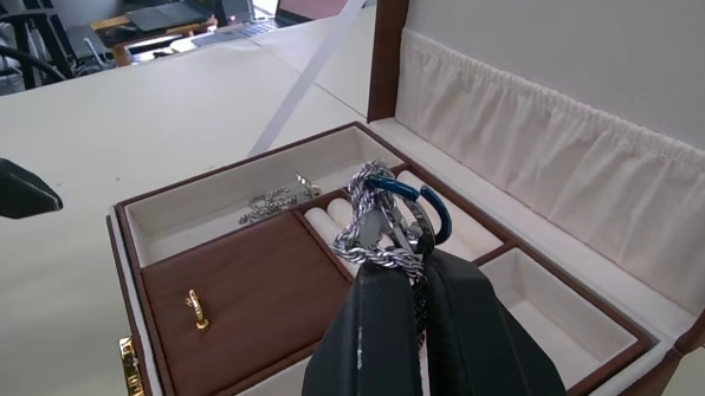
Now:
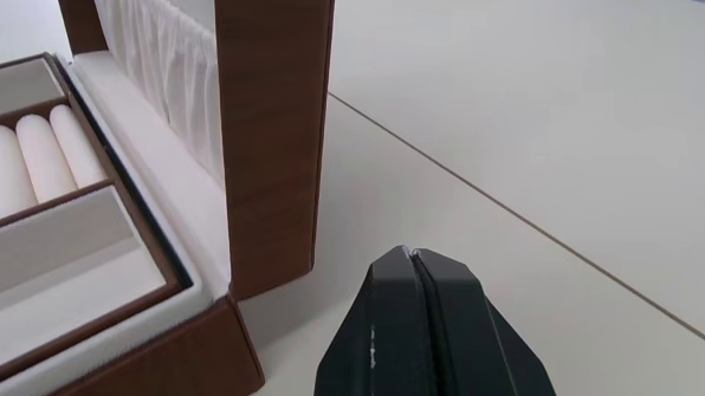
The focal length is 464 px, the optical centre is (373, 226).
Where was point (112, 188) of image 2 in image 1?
[519, 250]
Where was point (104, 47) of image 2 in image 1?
[392, 115]
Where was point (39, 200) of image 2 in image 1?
hidden
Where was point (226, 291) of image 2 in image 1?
[672, 346]
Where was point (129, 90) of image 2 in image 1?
[442, 156]
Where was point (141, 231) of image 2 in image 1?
[580, 293]
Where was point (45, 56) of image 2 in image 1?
[357, 124]
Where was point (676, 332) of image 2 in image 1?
out of view
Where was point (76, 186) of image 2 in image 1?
[469, 246]
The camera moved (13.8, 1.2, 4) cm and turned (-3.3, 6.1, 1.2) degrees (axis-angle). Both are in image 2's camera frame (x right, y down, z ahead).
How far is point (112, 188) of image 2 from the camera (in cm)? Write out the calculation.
In image 1: (519, 250)
Lens distortion: small
With the camera's turn undone = (519, 250) rotated by (3.3, -6.1, -1.2) degrees = (466, 220)
Disparity in x = 466 - 112 = 354 px
Pixels from centre = 466 - 373 = 93 px
Depth = (focal length * move right - pixels from centre * move ahead) / disparity = (464 * 13.8 - 93 * 4) / 354 = (6403.2 - 372) / 354 = 6031.2 / 354 = 17.0 cm
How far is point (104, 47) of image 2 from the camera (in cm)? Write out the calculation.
In image 1: (392, 115)
Lens distortion: small
With the camera's turn undone = (392, 115) rotated by (3.3, -6.1, -1.2) degrees = (340, 86)
Disparity in x = 340 - 104 = 236 px
Pixels from centre = 340 - 373 = -33 px
Depth = (focal length * move right - pixels from centre * move ahead) / disparity = (464 * 13.8 - (-33) * 4) / 236 = (6403.2 - (-132)) / 236 = 6535.2 / 236 = 27.7 cm
